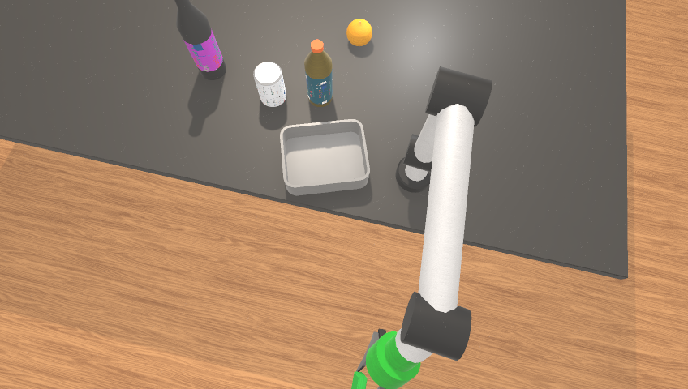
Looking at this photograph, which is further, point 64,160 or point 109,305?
point 64,160

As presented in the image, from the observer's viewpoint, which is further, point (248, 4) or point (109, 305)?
point (109, 305)

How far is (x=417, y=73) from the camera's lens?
118.1cm

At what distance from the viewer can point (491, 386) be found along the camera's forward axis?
4.914 feet

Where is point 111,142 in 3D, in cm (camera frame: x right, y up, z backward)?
(-62.7, 14.1, -108.8)

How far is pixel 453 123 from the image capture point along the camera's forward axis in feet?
1.953

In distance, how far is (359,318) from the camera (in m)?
1.570

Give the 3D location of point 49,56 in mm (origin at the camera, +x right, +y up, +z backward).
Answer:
(-860, 403, -1177)

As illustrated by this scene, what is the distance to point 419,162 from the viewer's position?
91.6cm

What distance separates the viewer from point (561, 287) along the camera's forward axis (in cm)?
162.5

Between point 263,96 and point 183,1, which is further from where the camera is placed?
point 263,96

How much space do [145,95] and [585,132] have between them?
123.8 centimetres

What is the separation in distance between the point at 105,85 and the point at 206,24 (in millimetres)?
388

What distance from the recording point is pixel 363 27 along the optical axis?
114.8cm

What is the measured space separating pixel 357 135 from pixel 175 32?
2.113 ft

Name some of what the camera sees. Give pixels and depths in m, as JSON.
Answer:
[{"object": "bin", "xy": [324, 156], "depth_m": 1.082}, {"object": "can", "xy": [270, 83], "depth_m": 1.033}, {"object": "bottle", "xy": [319, 75], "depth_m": 1.001}]

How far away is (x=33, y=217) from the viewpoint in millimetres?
1681

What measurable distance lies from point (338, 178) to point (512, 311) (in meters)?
0.995
